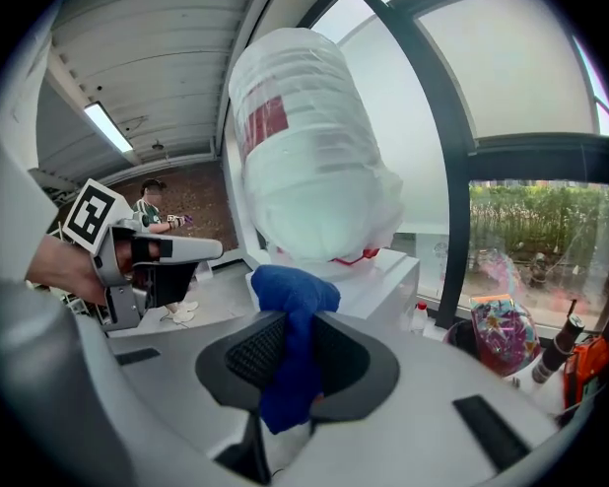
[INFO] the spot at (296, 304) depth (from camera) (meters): 0.1
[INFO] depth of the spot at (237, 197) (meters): 2.4
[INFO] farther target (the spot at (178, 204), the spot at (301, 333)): spot at (178, 204)
